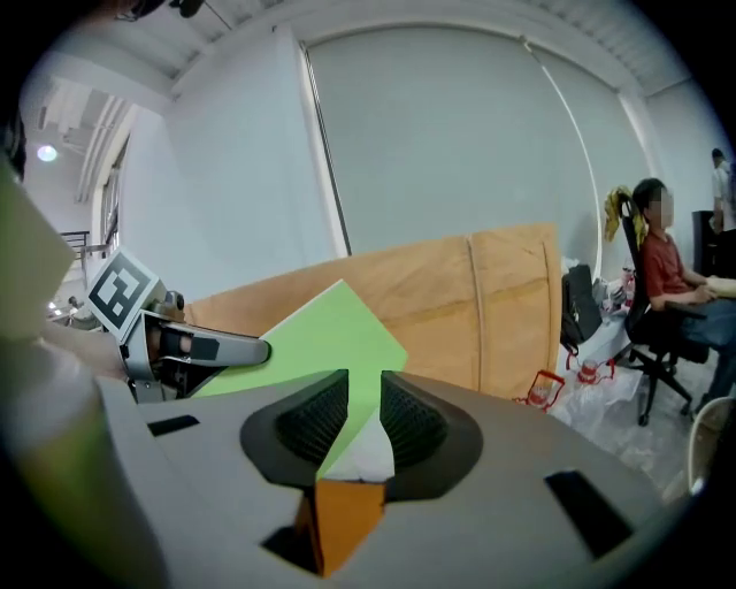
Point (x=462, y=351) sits 53 cm from the camera.
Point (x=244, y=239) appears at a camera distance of 61 cm.
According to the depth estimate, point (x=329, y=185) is 62 cm from the camera.
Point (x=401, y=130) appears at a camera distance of 60 cm.
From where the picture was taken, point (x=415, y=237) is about 69 cm away.
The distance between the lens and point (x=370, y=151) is 63 cm.
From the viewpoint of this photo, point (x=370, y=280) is 53 cm away.
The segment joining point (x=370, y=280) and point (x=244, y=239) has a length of 55 cm.
